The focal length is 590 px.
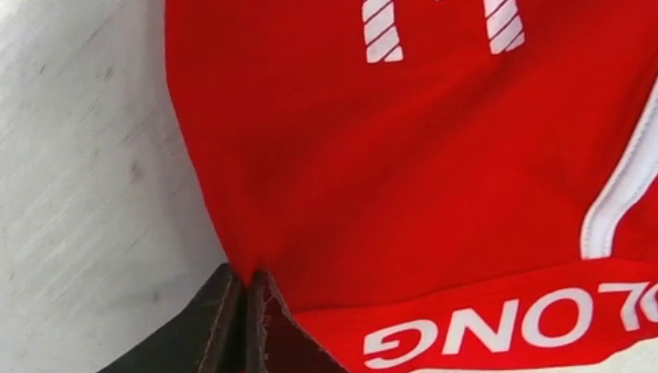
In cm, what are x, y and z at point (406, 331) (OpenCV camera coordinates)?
(2.1, 4.1, 16.8)

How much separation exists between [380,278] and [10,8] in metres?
0.107

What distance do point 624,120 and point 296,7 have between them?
0.098 m

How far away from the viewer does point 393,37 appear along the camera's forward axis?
0.449ft

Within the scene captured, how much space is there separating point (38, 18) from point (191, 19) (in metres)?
0.030

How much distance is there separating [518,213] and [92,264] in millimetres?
113

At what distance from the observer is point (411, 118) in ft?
0.477

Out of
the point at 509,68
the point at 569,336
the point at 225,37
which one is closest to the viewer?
the point at 225,37

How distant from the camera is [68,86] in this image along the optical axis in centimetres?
11.8

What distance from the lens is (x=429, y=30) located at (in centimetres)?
13.9

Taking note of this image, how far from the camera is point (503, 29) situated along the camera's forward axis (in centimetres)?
14.5

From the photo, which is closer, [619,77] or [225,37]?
[225,37]

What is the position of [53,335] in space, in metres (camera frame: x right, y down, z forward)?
(-0.068, 0.037, 0.137)

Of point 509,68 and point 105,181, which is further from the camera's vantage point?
point 509,68

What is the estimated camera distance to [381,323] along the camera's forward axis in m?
0.164

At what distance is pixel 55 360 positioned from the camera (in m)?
0.140

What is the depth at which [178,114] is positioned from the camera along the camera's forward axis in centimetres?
12.6

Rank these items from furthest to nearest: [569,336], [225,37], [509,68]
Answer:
[569,336] > [509,68] > [225,37]

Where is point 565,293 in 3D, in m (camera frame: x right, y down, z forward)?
(0.070, 0.032, 0.183)

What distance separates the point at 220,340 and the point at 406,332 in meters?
0.086

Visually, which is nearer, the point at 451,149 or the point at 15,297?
the point at 15,297

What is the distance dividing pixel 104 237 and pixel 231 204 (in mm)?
31

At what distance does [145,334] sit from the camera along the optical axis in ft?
0.480
